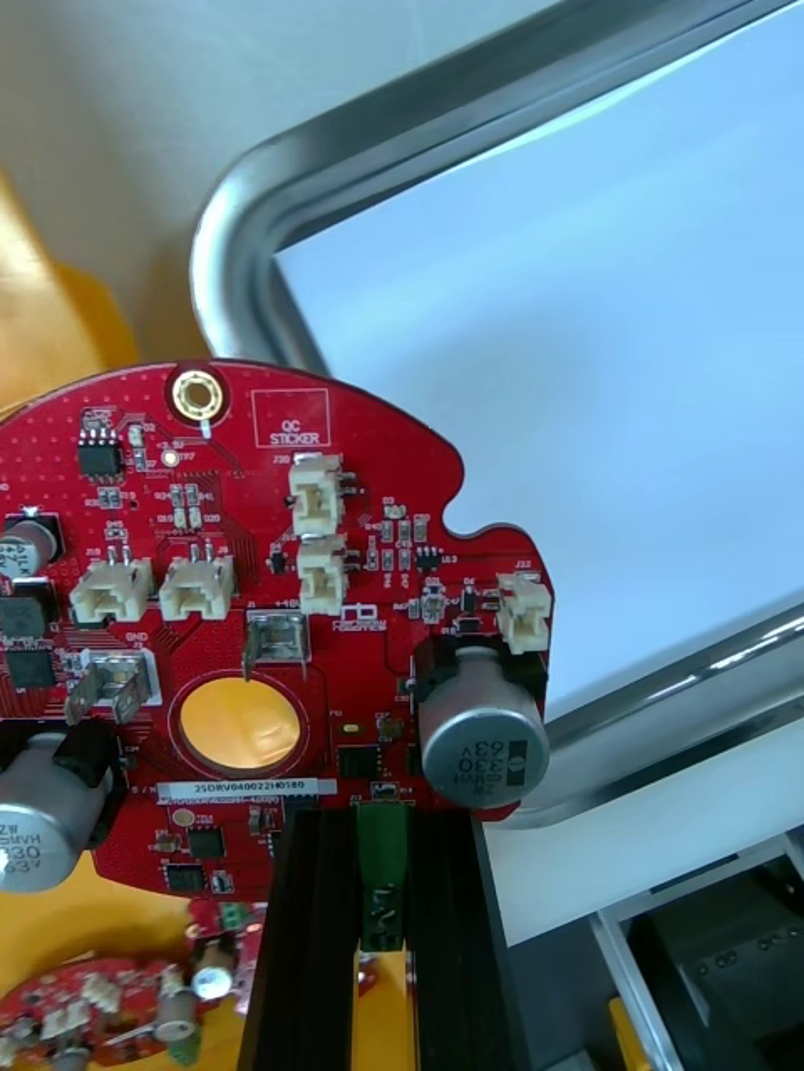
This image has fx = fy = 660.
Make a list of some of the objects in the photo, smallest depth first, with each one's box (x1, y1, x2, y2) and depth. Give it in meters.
- metal tray: [191, 0, 804, 827], 0.172 m
- yellow plastic bin: [0, 176, 409, 1071], 0.201 m
- white paper sheet: [281, 5, 804, 716], 0.222 m

